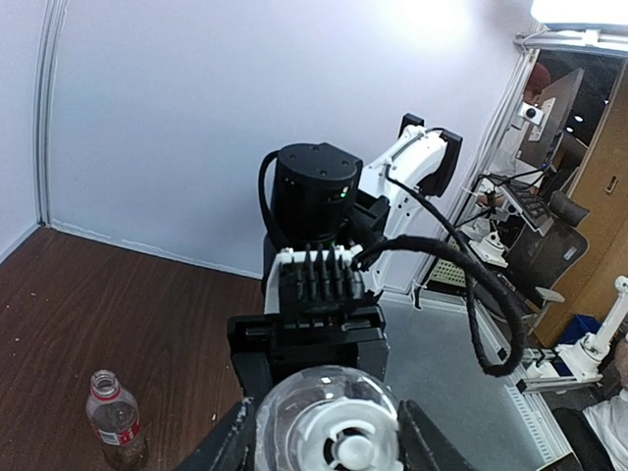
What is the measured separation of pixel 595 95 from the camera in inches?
80.68

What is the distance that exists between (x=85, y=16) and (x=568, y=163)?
3208mm

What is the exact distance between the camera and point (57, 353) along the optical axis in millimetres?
388

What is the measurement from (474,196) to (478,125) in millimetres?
173

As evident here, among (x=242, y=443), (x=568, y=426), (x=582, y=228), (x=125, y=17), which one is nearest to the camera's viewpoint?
(x=242, y=443)

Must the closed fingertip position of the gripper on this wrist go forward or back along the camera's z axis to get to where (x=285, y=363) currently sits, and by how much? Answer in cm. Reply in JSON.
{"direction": "forward", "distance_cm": 9.2}

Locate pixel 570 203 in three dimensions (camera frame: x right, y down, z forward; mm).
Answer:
(1556, -265, 1667)

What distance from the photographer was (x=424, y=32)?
1.837ft

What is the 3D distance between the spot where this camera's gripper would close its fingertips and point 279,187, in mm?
161

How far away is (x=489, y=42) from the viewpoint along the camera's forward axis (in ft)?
1.877

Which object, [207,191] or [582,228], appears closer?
[207,191]

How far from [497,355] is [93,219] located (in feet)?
3.579

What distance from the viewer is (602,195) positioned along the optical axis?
6.473ft

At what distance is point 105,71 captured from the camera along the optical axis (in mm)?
523

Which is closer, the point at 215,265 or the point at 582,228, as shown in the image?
the point at 215,265

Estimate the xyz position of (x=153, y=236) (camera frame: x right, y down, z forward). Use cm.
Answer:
(-40.9, -2.1, 72.8)

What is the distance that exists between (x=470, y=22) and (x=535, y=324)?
181.0 centimetres

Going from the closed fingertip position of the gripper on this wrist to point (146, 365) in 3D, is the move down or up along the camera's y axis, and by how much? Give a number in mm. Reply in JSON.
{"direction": "down", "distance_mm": 136}

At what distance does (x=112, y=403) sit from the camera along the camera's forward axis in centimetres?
25.9

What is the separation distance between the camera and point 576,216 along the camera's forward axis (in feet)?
5.243

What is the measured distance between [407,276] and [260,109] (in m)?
0.557

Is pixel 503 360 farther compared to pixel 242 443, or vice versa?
pixel 503 360

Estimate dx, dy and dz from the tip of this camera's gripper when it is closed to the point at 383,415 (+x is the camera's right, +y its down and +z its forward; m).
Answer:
(0.016, -0.006, -0.010)

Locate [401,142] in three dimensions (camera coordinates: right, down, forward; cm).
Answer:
(10.2, -13.3, 40.6)

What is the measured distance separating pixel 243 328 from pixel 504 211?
2.804 feet

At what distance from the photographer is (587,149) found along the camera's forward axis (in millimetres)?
2084

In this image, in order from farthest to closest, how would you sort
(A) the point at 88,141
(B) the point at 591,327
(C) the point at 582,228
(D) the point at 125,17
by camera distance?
(C) the point at 582,228 > (B) the point at 591,327 > (A) the point at 88,141 > (D) the point at 125,17
